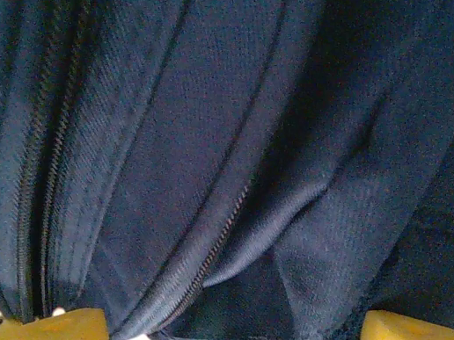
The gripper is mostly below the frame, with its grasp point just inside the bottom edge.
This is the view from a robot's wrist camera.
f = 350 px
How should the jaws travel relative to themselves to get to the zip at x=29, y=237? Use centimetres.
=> left: 5, up: 2 and forward: 1
